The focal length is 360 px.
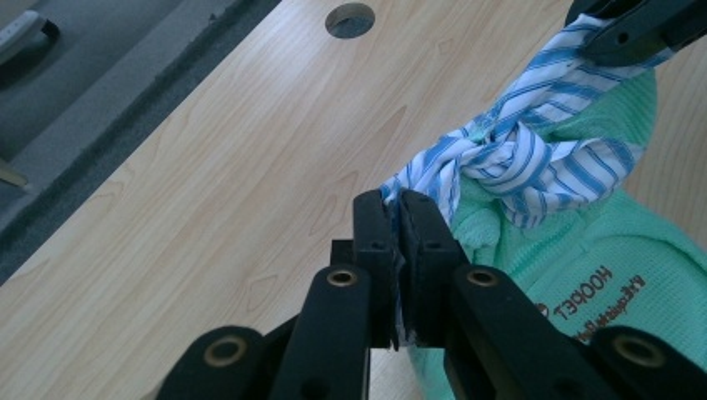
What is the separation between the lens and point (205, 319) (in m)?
0.255

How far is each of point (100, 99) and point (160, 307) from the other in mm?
1103

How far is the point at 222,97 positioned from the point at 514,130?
29.3cm

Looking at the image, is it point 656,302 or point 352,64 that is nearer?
point 656,302

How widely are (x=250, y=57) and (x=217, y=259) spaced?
19.7 cm

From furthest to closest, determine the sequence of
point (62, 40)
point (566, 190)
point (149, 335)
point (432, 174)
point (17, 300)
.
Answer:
1. point (62, 40)
2. point (17, 300)
3. point (149, 335)
4. point (566, 190)
5. point (432, 174)

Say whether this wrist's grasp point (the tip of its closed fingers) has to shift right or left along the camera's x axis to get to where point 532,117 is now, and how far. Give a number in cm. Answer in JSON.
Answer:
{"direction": "right", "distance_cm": 5.1}

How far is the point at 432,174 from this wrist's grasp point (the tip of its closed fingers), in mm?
23

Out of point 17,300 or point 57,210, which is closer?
point 17,300

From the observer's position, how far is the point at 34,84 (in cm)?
115.4

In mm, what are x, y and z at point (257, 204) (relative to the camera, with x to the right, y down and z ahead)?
(-76, 3, 285)

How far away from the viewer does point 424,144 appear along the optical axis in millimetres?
284

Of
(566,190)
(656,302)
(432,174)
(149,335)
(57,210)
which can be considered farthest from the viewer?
(57,210)

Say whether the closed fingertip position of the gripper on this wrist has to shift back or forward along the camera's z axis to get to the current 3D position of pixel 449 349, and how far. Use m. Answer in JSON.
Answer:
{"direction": "back", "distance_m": 0.039}

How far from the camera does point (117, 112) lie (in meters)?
1.055

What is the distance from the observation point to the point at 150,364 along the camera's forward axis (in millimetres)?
249

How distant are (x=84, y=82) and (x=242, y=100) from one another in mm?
1123

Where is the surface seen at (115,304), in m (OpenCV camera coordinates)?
(-0.179, 0.078, 0.270)

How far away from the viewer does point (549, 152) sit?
110 millimetres

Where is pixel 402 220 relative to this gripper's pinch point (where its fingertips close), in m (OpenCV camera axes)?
(0.003, -0.002, -0.019)

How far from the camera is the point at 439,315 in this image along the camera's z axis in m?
0.078

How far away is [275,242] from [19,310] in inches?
8.23

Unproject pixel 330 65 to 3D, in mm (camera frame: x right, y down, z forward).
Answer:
(-21, -123, 329)

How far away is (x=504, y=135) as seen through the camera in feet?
0.345

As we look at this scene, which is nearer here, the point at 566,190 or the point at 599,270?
the point at 566,190

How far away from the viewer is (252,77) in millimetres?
338

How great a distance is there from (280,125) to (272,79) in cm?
5.4
